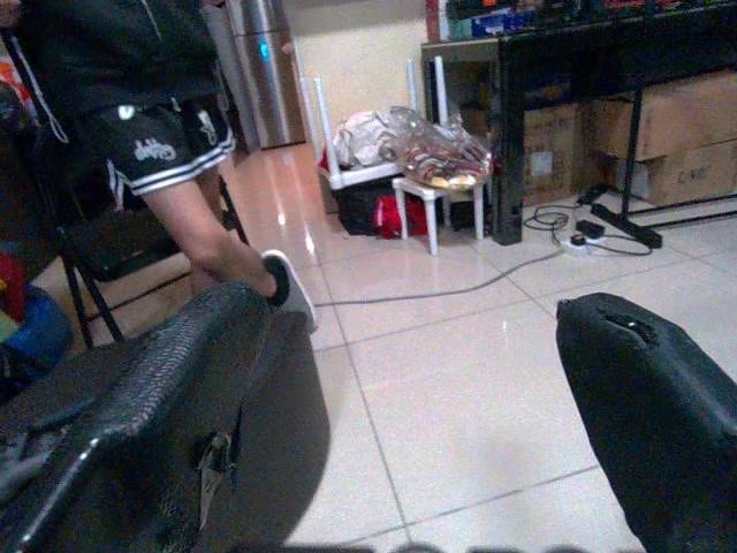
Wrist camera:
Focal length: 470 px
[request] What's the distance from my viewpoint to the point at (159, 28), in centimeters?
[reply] 80.4
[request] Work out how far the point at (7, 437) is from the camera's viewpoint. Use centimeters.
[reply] 62.1
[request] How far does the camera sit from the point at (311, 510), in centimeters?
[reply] 84.7
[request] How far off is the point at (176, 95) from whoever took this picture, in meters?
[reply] 0.866
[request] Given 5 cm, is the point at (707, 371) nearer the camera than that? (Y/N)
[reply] N
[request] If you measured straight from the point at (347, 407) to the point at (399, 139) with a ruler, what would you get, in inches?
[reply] 39.2
